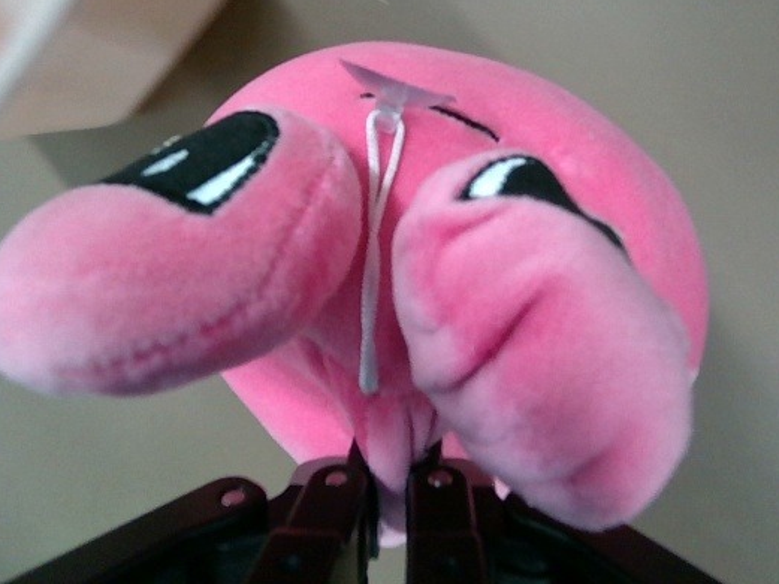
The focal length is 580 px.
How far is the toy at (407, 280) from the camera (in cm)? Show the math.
Actual span ≈ 9.1 cm
Opposite edges: (125, 169), (689, 391)
Apparent span = sqrt((689 - 125)^2 + (391 - 169)^2) = 606 px
Distance = focal length * actual span / apparent span = 580 * 9.1 / 606 = 8.7 cm
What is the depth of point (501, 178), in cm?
9.4
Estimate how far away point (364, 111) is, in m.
0.121
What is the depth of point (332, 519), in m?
0.105
